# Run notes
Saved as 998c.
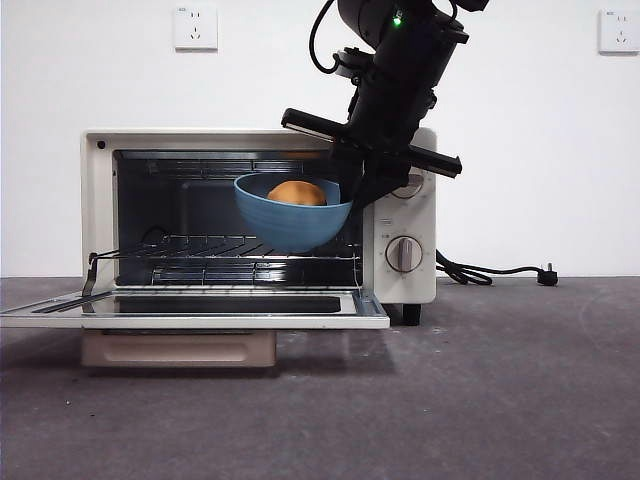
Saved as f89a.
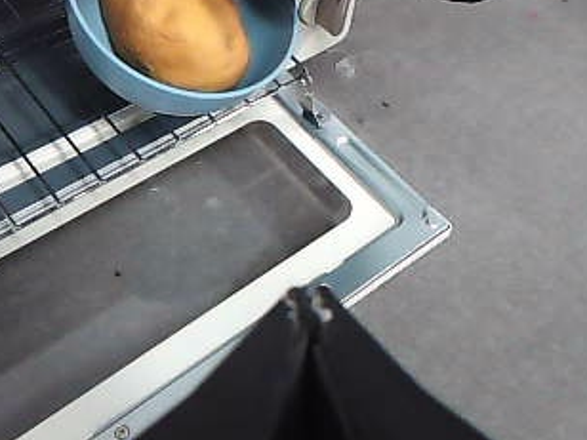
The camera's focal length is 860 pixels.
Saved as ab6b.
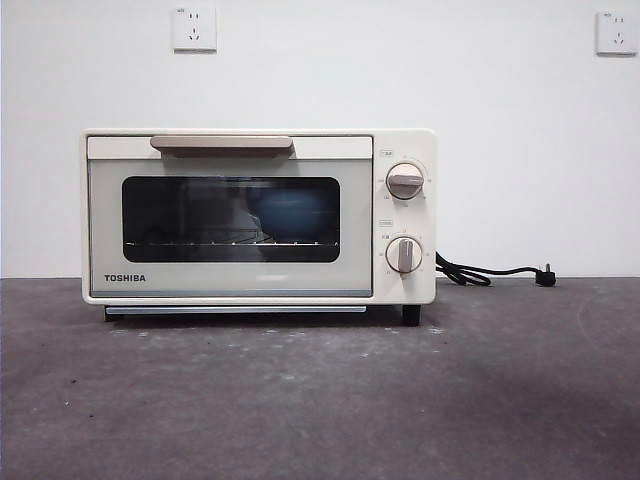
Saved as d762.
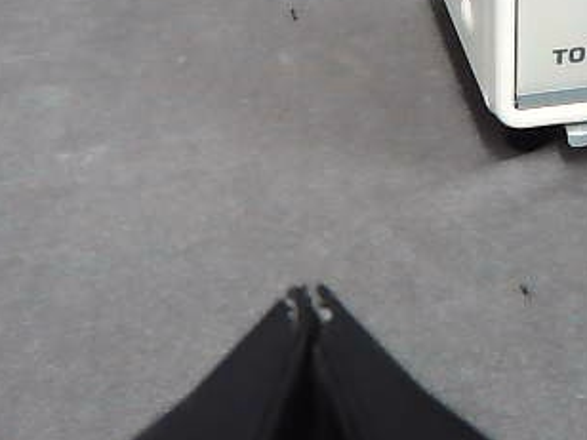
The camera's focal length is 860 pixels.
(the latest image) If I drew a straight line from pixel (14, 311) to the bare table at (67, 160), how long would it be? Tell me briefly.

Straight-line distance, pixel (14, 311) to the bare table at (67, 160): 98 millimetres.

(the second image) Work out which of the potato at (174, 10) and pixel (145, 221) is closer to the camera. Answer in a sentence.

Of the potato at (174, 10) and pixel (145, 221), the camera is closer to the potato at (174, 10).

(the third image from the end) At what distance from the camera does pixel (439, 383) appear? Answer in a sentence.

The z-distance from the camera to pixel (439, 383) is 475 millimetres.

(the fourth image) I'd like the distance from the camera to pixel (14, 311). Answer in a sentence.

From the lens, pixel (14, 311) is about 324 millimetres away.

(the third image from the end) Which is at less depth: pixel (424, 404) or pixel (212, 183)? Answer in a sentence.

Between pixel (212, 183) and pixel (424, 404), the nearer to the camera turns out to be pixel (424, 404).

